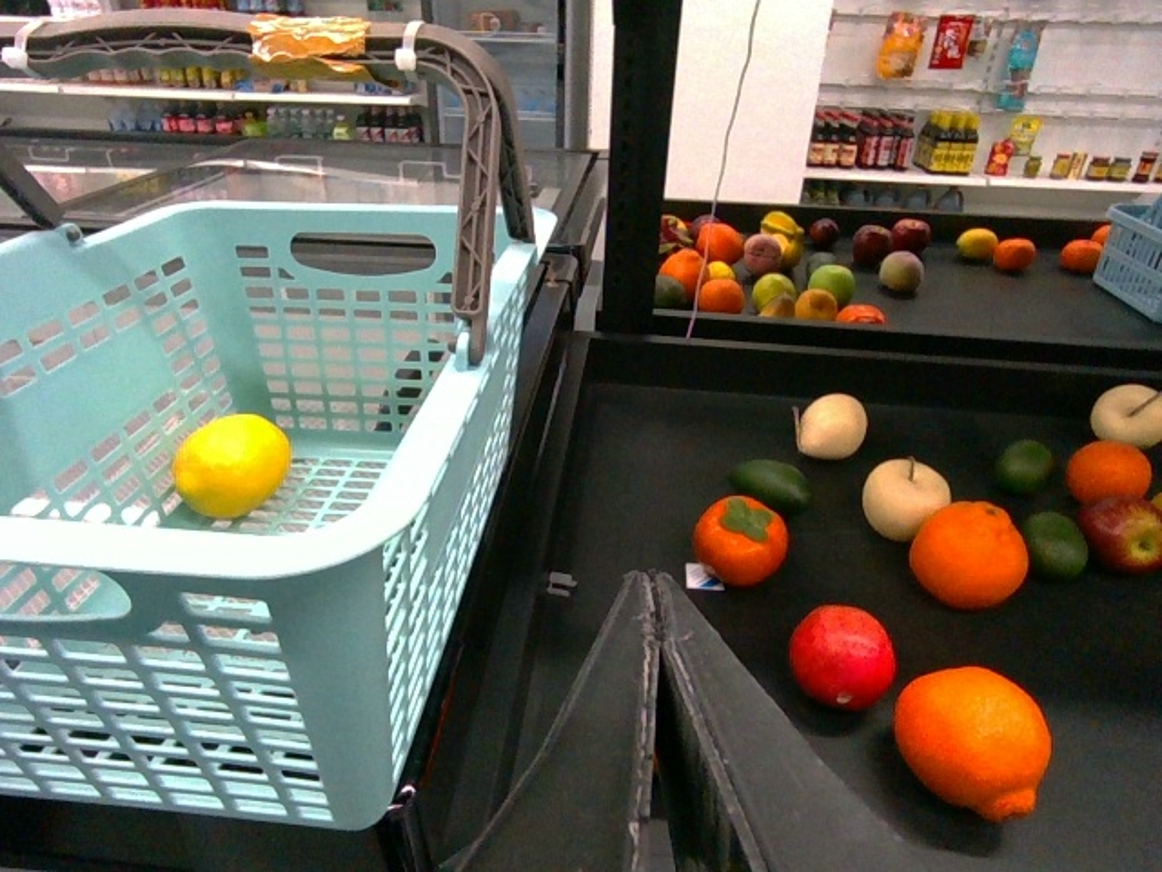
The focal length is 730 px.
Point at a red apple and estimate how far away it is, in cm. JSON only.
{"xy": [841, 649], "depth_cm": 54.7}
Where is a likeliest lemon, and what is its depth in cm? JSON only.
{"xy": [231, 464], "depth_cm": 46.7}
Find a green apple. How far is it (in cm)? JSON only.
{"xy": [772, 286], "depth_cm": 123.7}
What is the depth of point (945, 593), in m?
0.655
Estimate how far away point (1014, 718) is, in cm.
47.5
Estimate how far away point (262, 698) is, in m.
0.241
